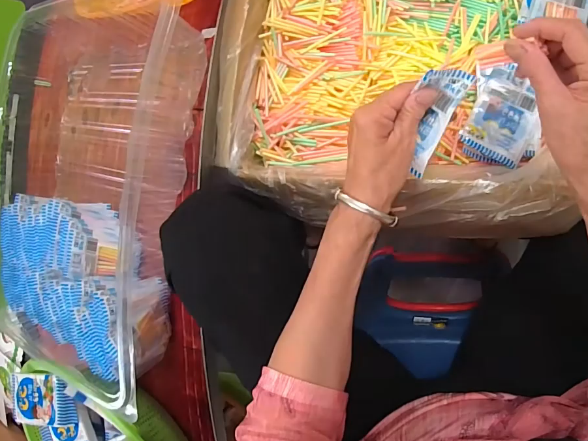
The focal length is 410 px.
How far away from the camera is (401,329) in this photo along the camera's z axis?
0.55 metres

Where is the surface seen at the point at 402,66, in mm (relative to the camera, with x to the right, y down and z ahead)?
(118, -179, 430)

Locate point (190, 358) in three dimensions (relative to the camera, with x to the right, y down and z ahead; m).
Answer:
(-0.145, 0.177, 0.504)

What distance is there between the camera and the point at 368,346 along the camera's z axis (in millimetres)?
455

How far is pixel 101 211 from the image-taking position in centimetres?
50.5

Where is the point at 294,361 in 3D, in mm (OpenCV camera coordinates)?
(-4, 119, 332)

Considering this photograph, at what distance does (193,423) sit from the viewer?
517 mm

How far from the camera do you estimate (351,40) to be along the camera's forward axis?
0.44 metres

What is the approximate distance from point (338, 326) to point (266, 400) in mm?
91

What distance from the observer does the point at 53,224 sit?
0.46m

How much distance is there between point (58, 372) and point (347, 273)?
409mm

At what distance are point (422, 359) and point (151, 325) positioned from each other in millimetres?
357

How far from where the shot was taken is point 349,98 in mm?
444

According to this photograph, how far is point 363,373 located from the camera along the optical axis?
43.4 centimetres

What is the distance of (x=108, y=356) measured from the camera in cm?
41.1
